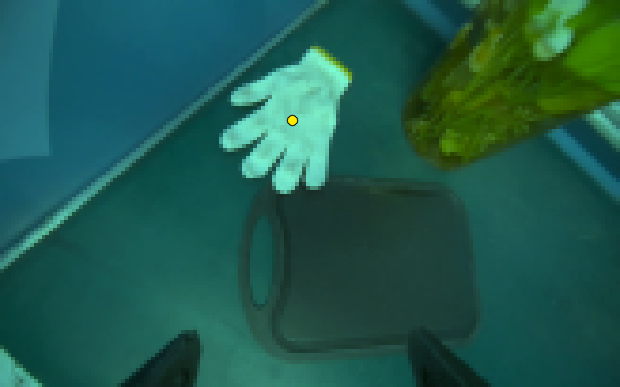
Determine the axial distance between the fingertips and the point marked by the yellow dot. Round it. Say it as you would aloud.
Twenty-three centimetres

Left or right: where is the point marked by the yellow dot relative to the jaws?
Left

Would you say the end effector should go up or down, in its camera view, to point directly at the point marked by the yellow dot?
Up

